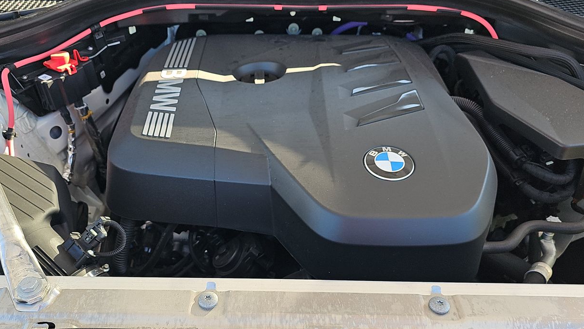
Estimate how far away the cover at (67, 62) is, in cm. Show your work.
Opposite edges: (44, 61), (87, 61)
Physical span ≈ 7.1 cm
Apparent span = 87 − 44 = 43 px
Focal length ≈ 510 px
Depth = focal length × physical span ÷ apparent span = 510 × 7.1 ÷ 43 = 84.2 cm
